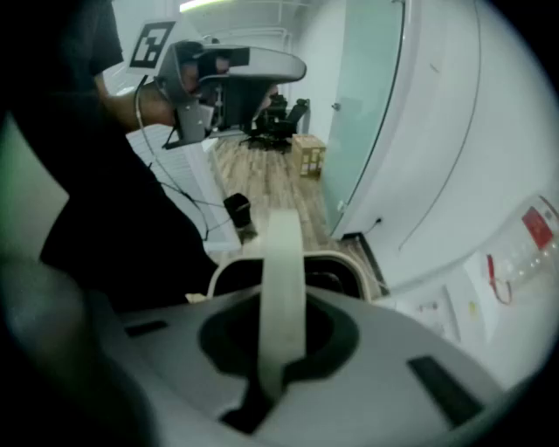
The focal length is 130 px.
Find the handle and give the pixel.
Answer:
(284, 288)

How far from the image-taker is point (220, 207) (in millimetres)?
728

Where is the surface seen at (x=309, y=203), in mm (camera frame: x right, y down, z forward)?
(320, -203, 1455)

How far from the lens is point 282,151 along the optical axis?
244.8 centimetres

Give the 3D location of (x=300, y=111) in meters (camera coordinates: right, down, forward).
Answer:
(0.356, -2.099, 2.054)

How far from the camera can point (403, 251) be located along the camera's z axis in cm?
66.1

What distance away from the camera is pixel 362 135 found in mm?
648

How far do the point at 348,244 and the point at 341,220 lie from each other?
310mm

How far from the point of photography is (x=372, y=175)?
65.9cm

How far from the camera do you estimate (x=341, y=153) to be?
0.95 m

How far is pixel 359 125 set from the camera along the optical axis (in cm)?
65.7

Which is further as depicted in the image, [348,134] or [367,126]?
[348,134]

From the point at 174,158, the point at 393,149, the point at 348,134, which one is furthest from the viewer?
the point at 348,134

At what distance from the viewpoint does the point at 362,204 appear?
2.739 feet

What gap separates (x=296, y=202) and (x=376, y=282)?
1.11 metres

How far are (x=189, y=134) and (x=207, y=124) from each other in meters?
0.03

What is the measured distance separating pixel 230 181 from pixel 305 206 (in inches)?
44.13

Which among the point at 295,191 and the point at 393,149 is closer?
the point at 393,149
